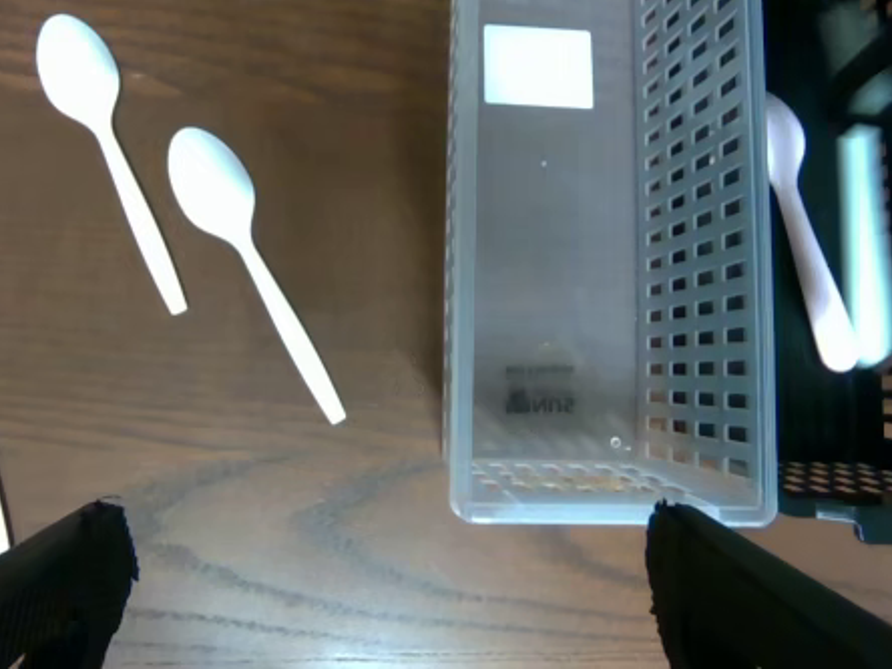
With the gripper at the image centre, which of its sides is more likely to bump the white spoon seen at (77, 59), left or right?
left
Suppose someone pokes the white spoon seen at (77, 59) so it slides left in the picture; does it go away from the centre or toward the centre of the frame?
away from the centre
